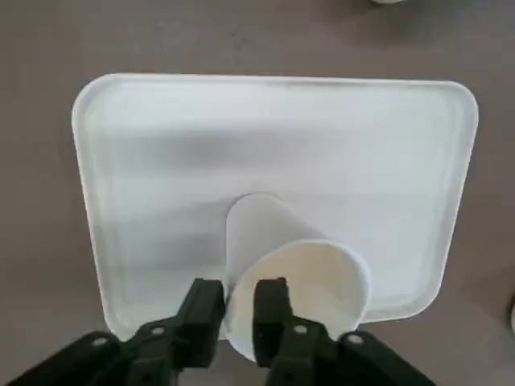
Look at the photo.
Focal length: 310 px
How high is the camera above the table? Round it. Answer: 24cm.
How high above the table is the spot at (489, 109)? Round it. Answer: 0cm.
